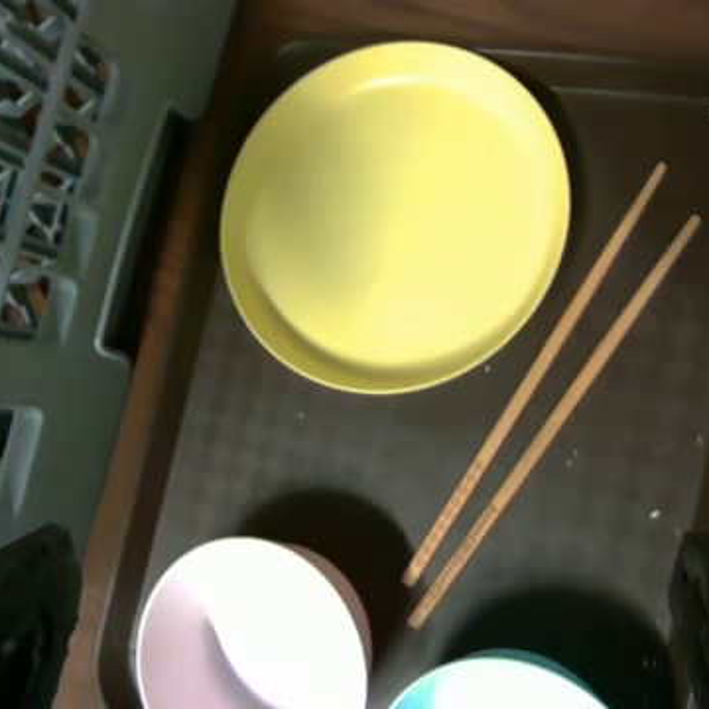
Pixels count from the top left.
What does the yellow plate located at [396, 225] measure across?
Answer: Close to 18.5 cm.
